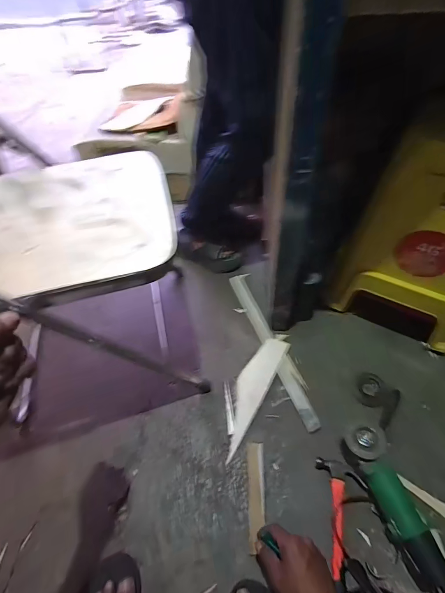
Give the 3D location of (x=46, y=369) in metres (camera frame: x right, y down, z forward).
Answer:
(-0.449, 0.185, 0.781)

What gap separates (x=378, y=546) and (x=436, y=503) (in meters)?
0.153

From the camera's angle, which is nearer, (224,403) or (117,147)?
(224,403)

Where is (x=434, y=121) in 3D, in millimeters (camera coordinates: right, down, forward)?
(618, -510, 894)

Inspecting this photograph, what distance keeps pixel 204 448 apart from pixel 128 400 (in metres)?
0.216

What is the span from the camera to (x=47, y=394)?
761 mm

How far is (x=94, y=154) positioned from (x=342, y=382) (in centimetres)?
130.4

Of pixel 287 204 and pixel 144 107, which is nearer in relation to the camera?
pixel 287 204

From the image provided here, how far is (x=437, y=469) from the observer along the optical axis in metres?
0.661

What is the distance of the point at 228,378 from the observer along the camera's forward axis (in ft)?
2.567

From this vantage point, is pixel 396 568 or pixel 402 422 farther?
pixel 402 422

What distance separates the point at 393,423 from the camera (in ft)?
2.360

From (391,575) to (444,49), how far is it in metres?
1.195

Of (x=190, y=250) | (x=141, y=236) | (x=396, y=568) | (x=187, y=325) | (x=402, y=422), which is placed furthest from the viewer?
(x=190, y=250)

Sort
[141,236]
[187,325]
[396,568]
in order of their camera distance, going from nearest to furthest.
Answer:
[141,236] → [396,568] → [187,325]

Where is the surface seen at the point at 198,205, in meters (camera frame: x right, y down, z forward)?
(-0.073, -0.283, 0.951)

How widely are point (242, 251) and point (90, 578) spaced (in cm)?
85.2

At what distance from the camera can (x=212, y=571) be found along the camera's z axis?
0.567m

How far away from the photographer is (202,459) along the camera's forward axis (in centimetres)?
67.6

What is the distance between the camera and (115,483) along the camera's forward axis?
65.5 centimetres

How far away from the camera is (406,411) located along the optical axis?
0.723m

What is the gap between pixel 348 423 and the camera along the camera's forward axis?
750 mm

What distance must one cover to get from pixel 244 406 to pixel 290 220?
0.444m
